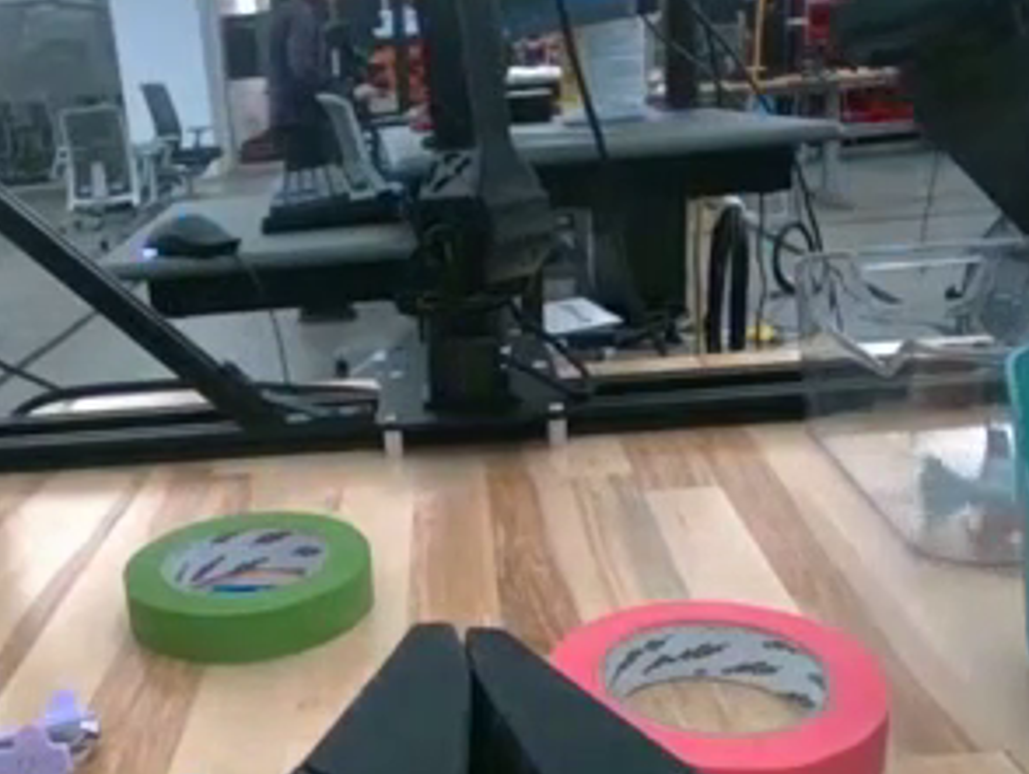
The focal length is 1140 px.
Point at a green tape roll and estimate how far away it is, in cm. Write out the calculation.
Pixel: (250, 590)
Edges: (126, 600), (370, 575)
Apparent size = sqrt((370 - 126)^2 + (600 - 575)^2) = 245 px
Real size ≈ 11.3 cm
Depth = focal length * real size / apparent size = 1140 * 11.3 / 245 = 52.6 cm
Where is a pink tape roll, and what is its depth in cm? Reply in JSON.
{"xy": [799, 772], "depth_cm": 36.0}
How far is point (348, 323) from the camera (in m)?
1.20
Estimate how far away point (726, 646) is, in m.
0.44
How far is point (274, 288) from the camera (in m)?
1.15
